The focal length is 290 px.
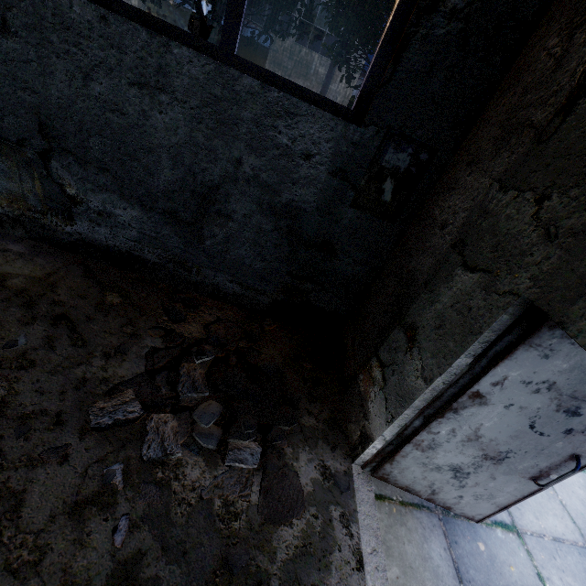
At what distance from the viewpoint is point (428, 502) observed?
3.01 m

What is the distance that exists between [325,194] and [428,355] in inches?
77.2

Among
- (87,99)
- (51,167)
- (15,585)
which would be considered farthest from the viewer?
(51,167)

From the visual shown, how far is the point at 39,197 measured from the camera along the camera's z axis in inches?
134

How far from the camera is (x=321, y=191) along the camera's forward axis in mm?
3229

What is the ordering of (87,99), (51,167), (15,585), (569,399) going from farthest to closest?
1. (51,167)
2. (87,99)
3. (569,399)
4. (15,585)

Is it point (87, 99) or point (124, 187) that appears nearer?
point (87, 99)

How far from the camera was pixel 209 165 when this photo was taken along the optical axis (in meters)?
3.12

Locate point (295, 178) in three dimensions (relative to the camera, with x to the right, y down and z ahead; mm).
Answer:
(25, -1239, 3160)

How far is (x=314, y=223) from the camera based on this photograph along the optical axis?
3.43 meters

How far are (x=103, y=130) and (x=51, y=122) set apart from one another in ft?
1.67

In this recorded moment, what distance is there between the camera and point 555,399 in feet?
6.66

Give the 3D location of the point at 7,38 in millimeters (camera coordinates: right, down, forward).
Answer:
(-2544, -2266, 2613)

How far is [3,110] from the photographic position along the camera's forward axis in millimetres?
2922

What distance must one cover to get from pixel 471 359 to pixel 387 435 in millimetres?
1057

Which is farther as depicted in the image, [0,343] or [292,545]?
[0,343]

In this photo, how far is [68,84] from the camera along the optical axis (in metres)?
2.78

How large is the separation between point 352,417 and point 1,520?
281 cm

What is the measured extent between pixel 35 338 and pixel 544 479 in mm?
4634

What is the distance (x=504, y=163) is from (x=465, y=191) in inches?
14.9

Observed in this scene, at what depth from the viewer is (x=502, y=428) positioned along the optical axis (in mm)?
2254

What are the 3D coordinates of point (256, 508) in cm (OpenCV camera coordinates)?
(-29, 170, 231)

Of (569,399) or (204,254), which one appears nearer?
(569,399)
